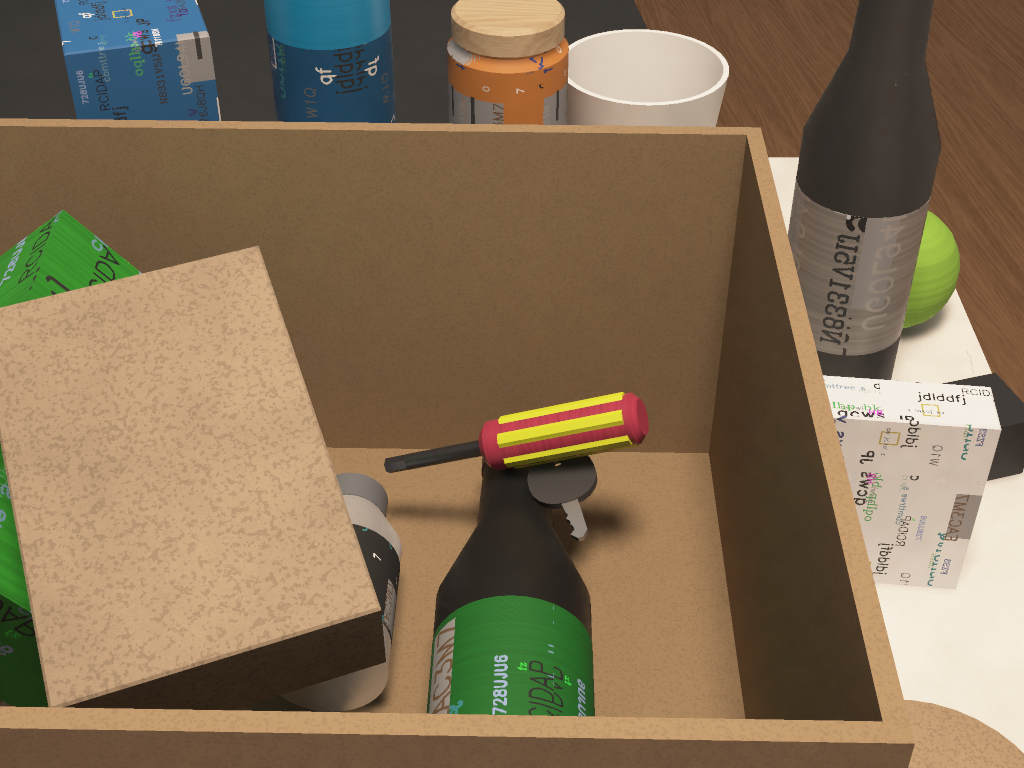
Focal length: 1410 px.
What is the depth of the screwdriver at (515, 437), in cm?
57.4
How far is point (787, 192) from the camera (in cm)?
85.6
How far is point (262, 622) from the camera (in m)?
0.385
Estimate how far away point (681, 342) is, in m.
0.623
